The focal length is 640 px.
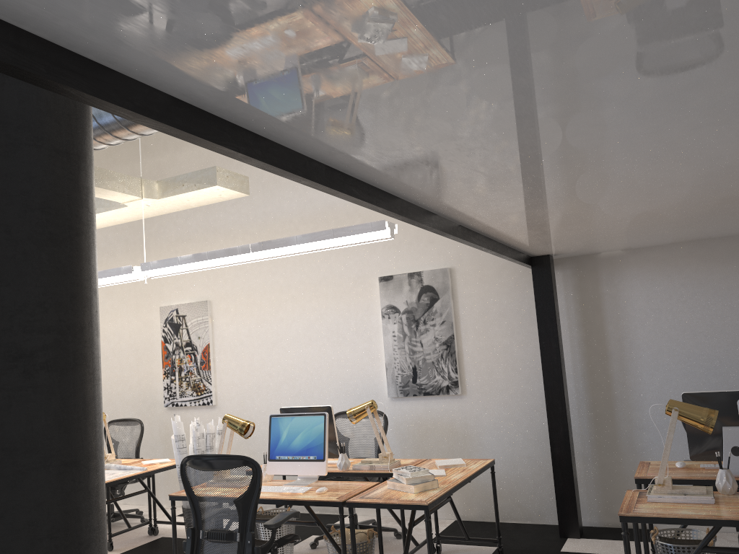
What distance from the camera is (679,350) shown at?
5143mm

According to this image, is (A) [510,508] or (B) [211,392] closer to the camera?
(A) [510,508]

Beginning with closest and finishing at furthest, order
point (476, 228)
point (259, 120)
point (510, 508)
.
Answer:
point (259, 120)
point (476, 228)
point (510, 508)

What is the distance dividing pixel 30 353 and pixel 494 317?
14.4 ft

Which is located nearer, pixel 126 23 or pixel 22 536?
pixel 126 23

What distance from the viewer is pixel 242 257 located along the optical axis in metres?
5.16

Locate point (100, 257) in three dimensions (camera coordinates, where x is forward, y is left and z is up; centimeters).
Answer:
(817, 343, 38)

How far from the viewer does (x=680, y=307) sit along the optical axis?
5.16 metres

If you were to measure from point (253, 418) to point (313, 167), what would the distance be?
5184 mm

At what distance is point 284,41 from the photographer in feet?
4.60

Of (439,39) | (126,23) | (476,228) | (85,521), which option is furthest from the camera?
(476,228)

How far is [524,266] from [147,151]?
4.89 meters

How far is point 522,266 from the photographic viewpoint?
575cm

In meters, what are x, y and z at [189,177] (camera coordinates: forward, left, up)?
(5.57, 1.57, 0.96)

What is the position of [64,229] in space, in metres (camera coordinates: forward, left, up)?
(2.17, 1.03, 0.20)

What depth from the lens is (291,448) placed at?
4.45 meters

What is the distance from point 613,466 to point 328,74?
15.6 feet

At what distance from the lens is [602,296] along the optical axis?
5.43 meters

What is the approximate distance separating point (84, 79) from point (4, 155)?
89 centimetres

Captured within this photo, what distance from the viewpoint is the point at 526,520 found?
221 inches

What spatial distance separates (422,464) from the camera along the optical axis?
4.80m

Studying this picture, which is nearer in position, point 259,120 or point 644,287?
point 259,120

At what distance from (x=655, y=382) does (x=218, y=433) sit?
3.78 m
